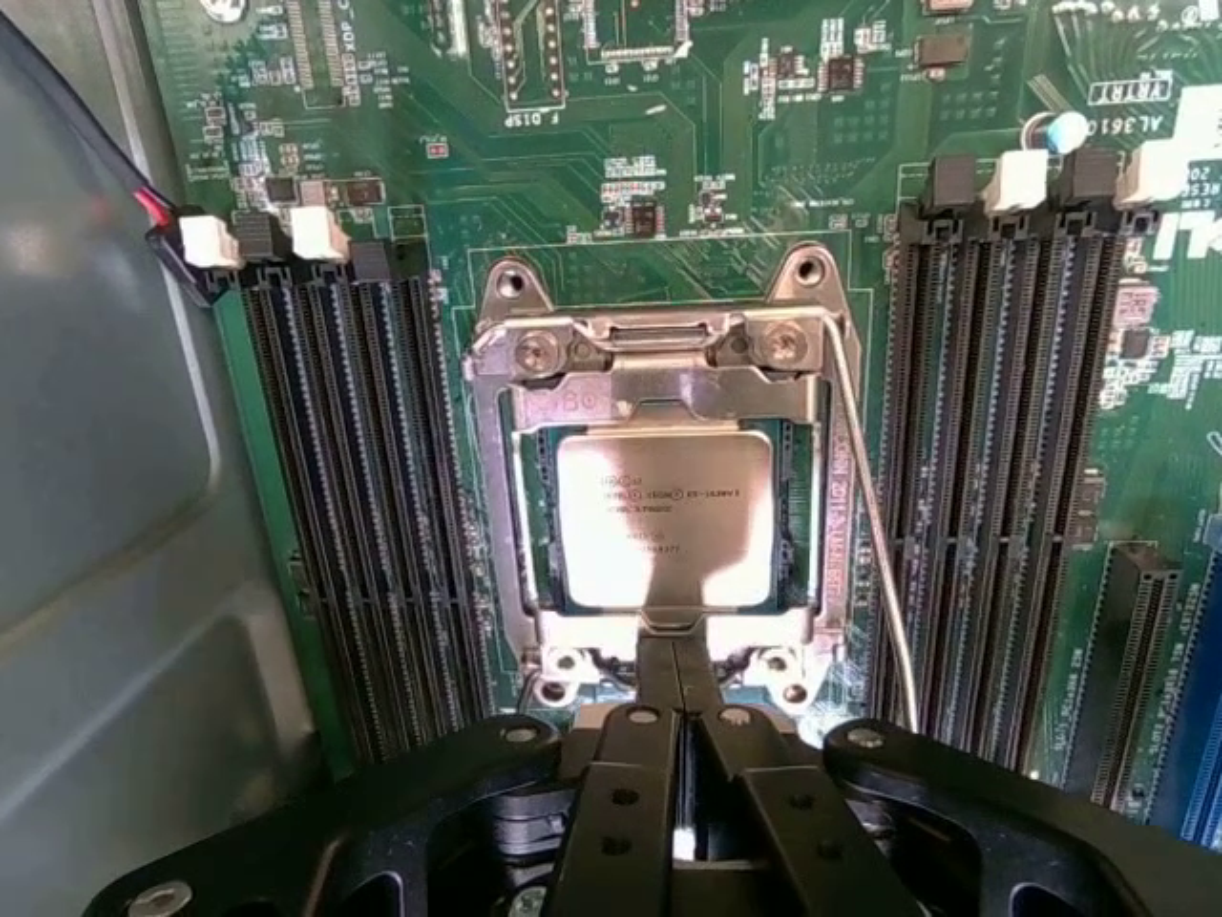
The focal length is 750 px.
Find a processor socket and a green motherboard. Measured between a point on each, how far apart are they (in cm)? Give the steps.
Processor socket: at (669, 514), depth ~ 15.3 cm
Green motherboard: at (642, 148), depth ~ 13.6 cm
Gap across the image ~ 6.8 cm
Depth gap = 15.3 - 13.6 = 1.7 cm
Distance = sqrt(gap across the image**2 + depth gap**2) = sqrt(6.8**2 + 1.7**2) = 7.0 cm
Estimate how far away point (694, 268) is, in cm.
14.3
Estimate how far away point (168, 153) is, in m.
0.143
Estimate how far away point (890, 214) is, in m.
0.136
